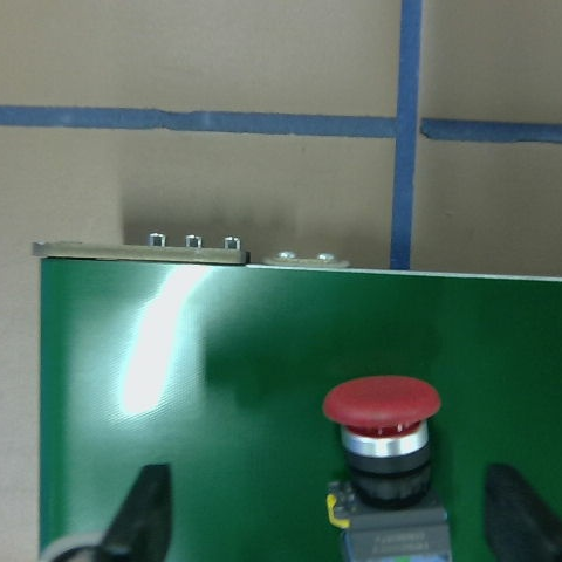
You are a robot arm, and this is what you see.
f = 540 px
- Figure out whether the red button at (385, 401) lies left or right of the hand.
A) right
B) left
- A)
